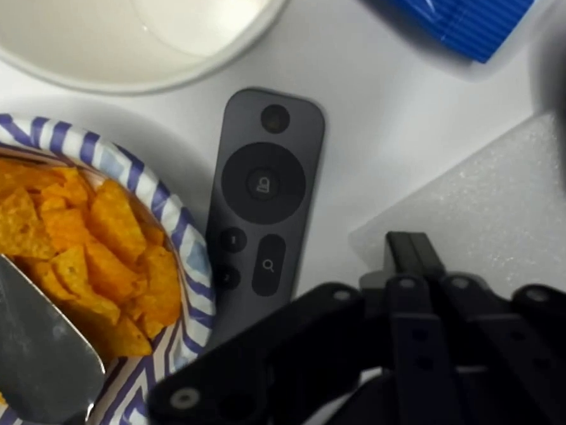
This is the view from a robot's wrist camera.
1. So how far away from us is the surface at (220, 199) in this picture, in centimeters? Round it.
Roughly 22 cm
2. Depth-wise, how much farther is the surface at (348, 13) than the surface at (200, 70), in centimeters? Round it.
Roughly 10 cm
3. I'd like to know the distance between the surface at (200, 70) and the surface at (475, 296). Use centimeters. Round it.
Roughly 9 cm
